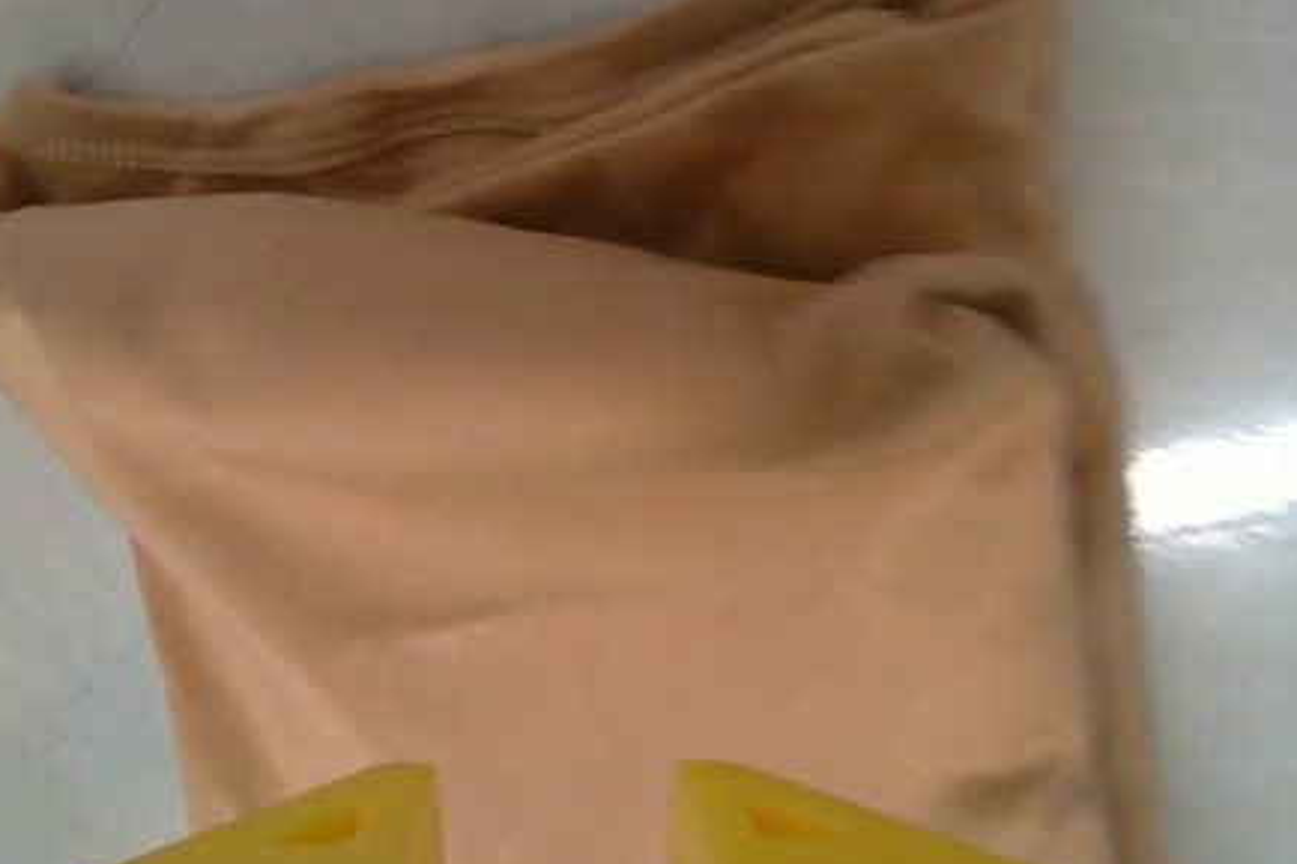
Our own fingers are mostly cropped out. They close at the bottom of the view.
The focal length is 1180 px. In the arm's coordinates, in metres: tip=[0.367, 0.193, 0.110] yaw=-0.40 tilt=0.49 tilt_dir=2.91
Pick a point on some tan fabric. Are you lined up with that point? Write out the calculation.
Tan fabric: at (584, 414)
Going straight down, the gripper lands at: (785, 445)
Offset right in the picture: about -0.022 m
Offset up in the picture: about 0.003 m
Picture right, in the arm's axes = (cos(yaw), sin(yaw)) = (cos(-0.40), sin(-0.40)) = (0.921, -0.389)
Picture up, in the arm's axes = (-sin(yaw), cos(yaw)) = (0.389, 0.921)
Move = offset right * picture right + offset up * picture up = -0.022 * (0.921, -0.389) + 0.003 * (0.389, 0.921) = (-0.019, 0.011) m
Target = tip + move = (0.367, 0.193) + (-0.019, 0.011) = (0.348, 0.204) m
Distance to move = sqrt((-0.019)^2 + 0.011^2) = 0.022 m
Lined up (within 0.02 m)? 0.022 >= 0.02, so no
